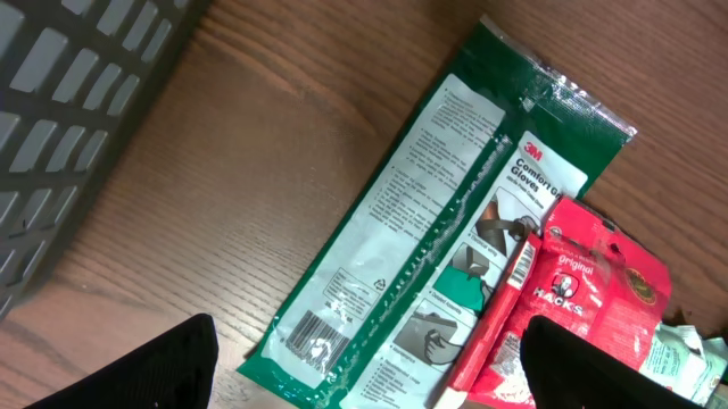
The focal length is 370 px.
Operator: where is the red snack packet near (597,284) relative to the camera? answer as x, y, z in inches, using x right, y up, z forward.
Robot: (6.1, -2.1, 9.7)
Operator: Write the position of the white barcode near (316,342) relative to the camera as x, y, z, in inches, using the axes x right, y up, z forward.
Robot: (-1.4, -3.8, 10.2)
